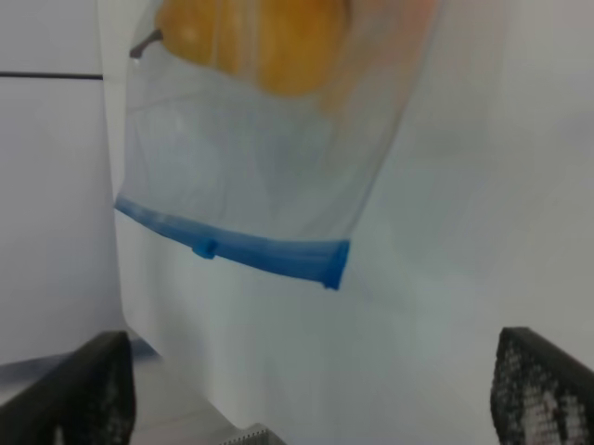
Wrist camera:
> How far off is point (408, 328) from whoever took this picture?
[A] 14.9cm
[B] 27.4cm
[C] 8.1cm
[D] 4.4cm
B
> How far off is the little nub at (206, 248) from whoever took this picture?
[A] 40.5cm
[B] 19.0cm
B
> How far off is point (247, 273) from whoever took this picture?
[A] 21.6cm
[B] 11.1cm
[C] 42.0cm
C
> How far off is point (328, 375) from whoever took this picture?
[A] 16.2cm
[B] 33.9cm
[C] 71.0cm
B
